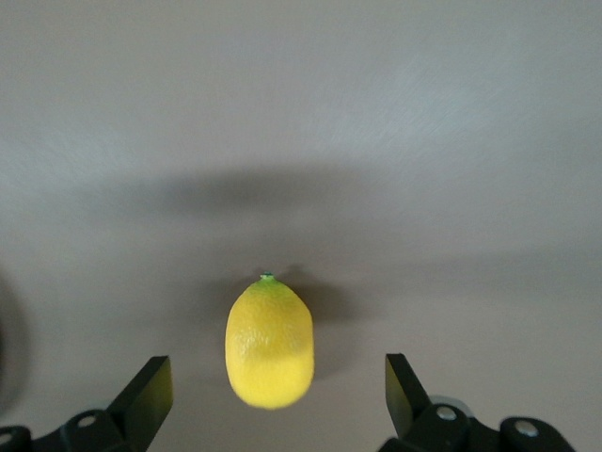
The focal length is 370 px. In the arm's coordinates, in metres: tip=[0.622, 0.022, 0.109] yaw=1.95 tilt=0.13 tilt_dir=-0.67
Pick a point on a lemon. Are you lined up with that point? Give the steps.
Lemon: pixel (270, 329)
Going straight down, the gripper lands at: (304, 278)
Offset right in the image ≈ -0.015 m
Offset up in the image ≈ -0.014 m
Image right, in the arm's axes = (cos(yaw), sin(yaw)) = (cos(1.95), sin(1.95)) = (-0.370, 0.929)
Image up, in the arm's axes = (-sin(yaw), cos(yaw)) = (-0.929, -0.370)
Move = offset right * image right + offset up * image up = -0.015 * (-0.370, 0.929) + (-0.014) * (-0.929, -0.370) = (0.019, -0.009) m
New position = tip + move = (0.622, 0.022) + (0.019, -0.009) = (0.641, 0.013) m
Length of the move = sqrt(0.019^2 + (-0.009)^2) = 0.021 m
Lined up (within 0.02 m)? 0.021 >= 0.02, so no
